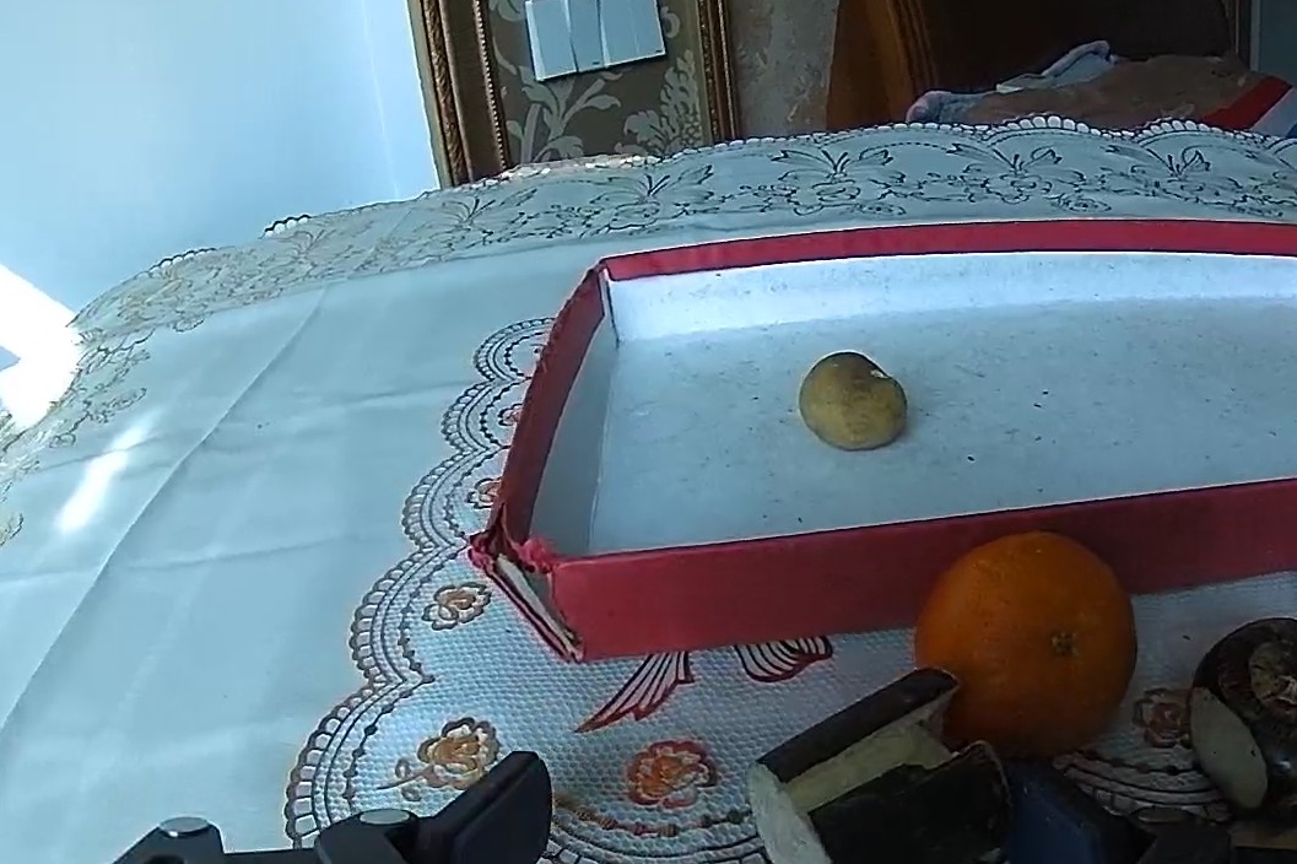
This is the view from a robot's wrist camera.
- To get the small round brown fruit at 848,403 centred in the shot as soon as possible, should the camera turn left or right? Return JSON.
- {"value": "right"}
- Suppose the small round brown fruit at 848,403 and a cup placed at the exact middle of the image trade positions. Which way does the small round brown fruit at 848,403 travel, right or left? Return JSON.
- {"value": "left"}
